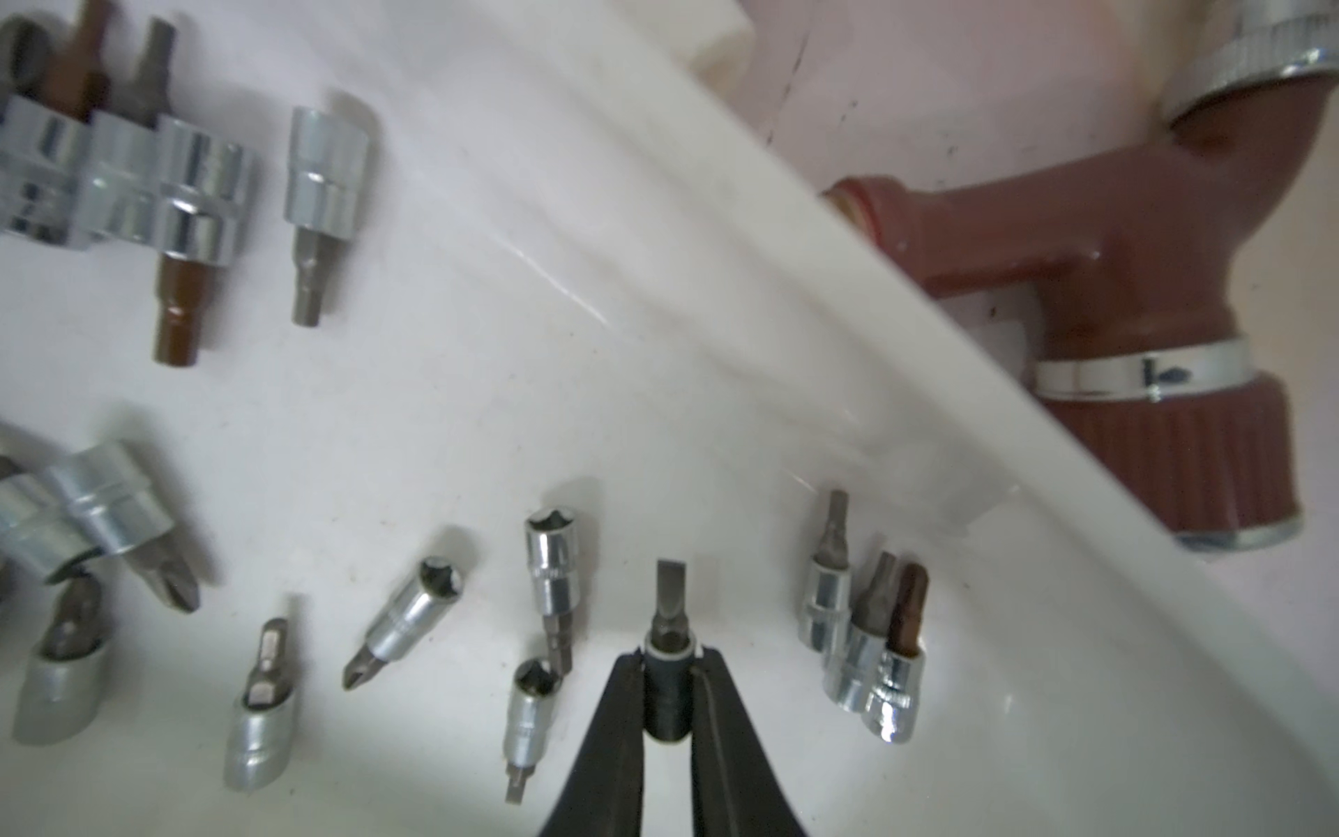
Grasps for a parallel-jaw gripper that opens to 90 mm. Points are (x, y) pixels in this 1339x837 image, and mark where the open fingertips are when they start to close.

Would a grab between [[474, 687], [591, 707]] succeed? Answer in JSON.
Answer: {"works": true}

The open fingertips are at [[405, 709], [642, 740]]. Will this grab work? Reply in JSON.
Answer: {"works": true}

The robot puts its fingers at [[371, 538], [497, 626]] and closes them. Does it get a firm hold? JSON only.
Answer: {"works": true}

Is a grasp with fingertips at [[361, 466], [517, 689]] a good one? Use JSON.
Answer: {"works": false, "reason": "blocked"}

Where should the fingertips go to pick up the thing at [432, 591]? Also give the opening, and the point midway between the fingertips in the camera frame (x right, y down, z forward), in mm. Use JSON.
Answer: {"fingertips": [[333, 580], [463, 670]], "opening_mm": 32, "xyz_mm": [-56, 44, 100]}

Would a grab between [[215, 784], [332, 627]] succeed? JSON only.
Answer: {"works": false, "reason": "slips"}

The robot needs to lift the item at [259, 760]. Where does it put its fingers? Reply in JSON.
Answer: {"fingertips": [[155, 686], [382, 727]]}

